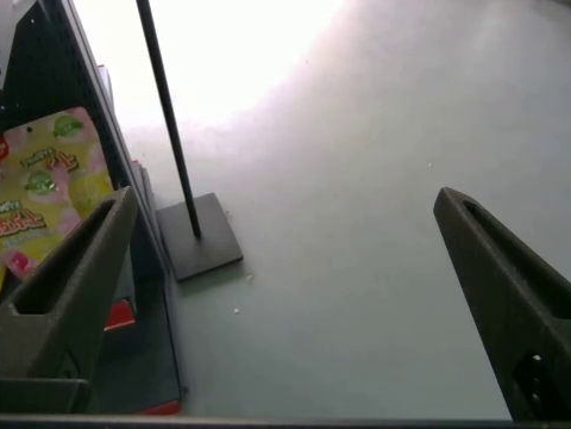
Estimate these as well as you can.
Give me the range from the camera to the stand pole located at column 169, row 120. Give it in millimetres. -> 899 millimetres, roughly.
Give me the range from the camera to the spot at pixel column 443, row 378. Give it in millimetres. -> 1090 millimetres, roughly.
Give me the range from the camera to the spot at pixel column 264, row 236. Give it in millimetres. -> 1329 millimetres, roughly.
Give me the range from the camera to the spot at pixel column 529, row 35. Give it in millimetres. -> 2193 millimetres, roughly.
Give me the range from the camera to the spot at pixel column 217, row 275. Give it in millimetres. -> 1227 millimetres, roughly.
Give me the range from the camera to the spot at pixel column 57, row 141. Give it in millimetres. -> 573 millimetres, roughly.
